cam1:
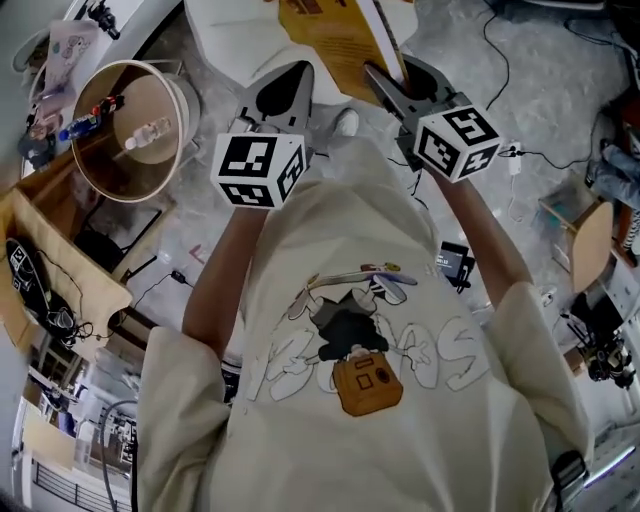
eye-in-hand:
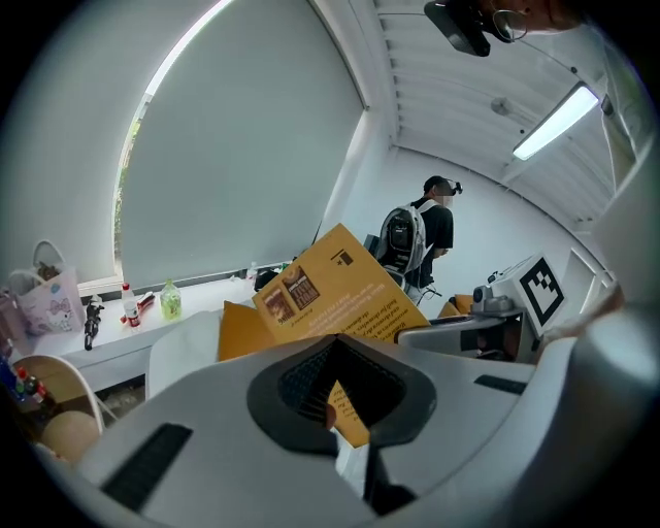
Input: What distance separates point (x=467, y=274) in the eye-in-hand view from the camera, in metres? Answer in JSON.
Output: {"answer_m": 2.07}
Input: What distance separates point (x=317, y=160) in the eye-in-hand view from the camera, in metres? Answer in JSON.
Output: {"answer_m": 1.23}
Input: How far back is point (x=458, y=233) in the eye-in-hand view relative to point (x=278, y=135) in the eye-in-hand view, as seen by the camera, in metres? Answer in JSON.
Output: {"answer_m": 1.25}
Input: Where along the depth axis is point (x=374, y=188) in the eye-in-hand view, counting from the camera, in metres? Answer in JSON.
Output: {"answer_m": 2.31}
